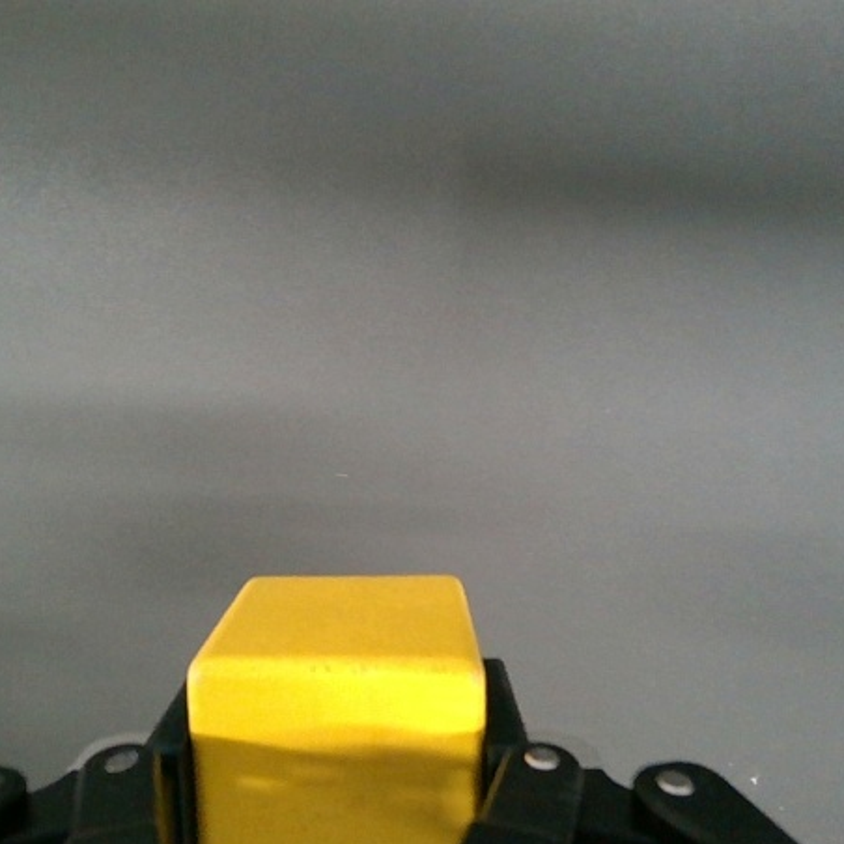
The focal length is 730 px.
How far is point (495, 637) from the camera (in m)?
0.414
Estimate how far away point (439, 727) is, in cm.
11.9
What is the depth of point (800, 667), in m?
0.405
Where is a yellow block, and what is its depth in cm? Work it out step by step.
Position in the image: (337, 689)
Endpoints: (193, 736), (482, 736)
Size in pixels = 482 - 193 = 289 px
True size ≈ 4.9 cm
Distance from the camera = focal length * true size / size in pixels = 730 * 4.9 / 289 = 12.4 cm
